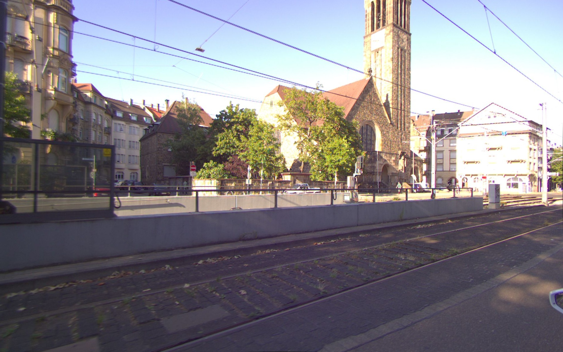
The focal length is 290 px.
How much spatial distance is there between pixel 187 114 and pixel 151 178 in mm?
12689

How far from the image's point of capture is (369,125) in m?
55.2

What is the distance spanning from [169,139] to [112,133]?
33926 millimetres

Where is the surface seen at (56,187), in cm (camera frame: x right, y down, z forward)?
(-345, 14, 438)

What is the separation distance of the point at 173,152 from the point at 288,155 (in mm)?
20054

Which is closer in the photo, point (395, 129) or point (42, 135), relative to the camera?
point (42, 135)

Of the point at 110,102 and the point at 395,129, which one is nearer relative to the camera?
the point at 395,129

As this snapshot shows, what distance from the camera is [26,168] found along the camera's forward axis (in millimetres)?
4267

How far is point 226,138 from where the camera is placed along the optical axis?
36067mm

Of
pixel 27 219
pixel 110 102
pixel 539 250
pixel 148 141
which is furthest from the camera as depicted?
pixel 110 102

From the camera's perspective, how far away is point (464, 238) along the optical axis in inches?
281

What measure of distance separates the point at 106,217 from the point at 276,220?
140 inches

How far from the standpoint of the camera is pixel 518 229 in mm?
8341

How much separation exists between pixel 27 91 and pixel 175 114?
2321cm

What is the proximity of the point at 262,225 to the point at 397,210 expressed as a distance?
555 centimetres

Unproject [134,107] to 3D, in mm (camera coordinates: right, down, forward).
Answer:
(-39626, -17938, 76791)

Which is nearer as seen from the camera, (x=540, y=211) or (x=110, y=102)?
(x=540, y=211)

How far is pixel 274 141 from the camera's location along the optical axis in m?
27.3

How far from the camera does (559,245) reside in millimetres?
6461

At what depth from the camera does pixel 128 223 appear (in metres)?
5.05

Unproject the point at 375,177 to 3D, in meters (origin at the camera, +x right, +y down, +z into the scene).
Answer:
(15.74, -0.15, 49.35)

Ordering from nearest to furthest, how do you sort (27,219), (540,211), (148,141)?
(27,219) < (540,211) < (148,141)

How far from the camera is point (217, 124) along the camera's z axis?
3844cm
